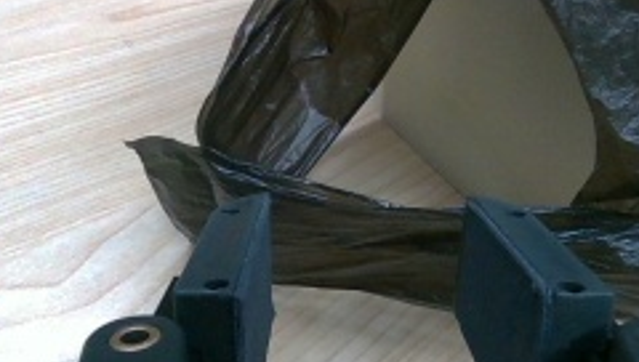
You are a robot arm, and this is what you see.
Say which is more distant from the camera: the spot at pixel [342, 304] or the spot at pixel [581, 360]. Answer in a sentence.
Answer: The farther one is the spot at pixel [342, 304].
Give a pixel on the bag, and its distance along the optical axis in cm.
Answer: [363, 248], 12.5 cm
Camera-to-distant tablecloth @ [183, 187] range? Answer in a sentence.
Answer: There isn't a distant tablecloth in this view.
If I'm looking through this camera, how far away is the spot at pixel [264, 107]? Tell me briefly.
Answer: Close to 16.6 cm.
